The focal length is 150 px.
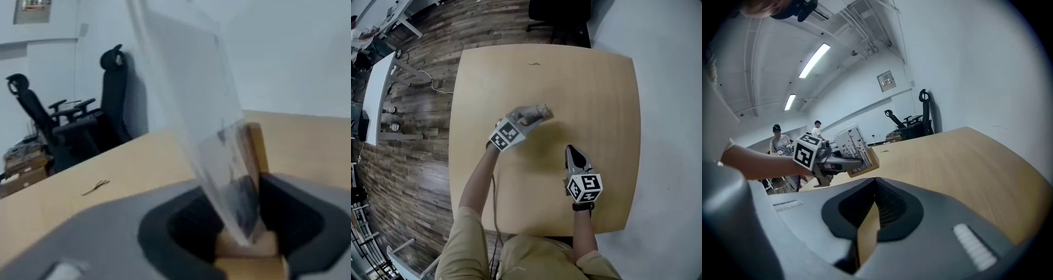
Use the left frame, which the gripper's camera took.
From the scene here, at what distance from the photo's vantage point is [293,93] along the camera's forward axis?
0.44m

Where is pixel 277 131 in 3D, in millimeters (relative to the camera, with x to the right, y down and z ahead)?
(321, -13, 423)

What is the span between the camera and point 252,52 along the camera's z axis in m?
0.48

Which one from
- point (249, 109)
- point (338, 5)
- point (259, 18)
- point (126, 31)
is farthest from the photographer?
point (126, 31)

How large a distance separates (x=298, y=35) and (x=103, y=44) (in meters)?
1.66

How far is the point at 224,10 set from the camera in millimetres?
492

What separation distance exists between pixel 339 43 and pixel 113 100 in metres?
1.29

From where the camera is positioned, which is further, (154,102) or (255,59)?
(154,102)

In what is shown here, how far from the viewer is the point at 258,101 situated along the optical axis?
553 mm

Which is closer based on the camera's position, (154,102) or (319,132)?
(319,132)

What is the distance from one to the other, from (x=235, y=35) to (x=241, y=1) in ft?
0.49

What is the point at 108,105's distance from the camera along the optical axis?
45.90 inches

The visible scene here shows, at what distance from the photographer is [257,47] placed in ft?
1.51

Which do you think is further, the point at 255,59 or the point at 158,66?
the point at 255,59

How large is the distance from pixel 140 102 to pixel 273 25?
1.03 metres

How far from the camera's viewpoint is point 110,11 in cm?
116.1

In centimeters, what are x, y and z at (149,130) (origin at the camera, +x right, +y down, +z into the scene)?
(-19.6, -6.6, 123.1)

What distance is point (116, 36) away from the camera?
1.17 m

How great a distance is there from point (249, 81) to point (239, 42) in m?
0.17

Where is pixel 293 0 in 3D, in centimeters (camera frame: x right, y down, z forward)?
(37.4, -48.6, 28.2)

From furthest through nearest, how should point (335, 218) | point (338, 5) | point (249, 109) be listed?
point (249, 109), point (338, 5), point (335, 218)

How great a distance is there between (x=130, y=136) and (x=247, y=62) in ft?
3.35

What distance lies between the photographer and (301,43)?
1.103 ft
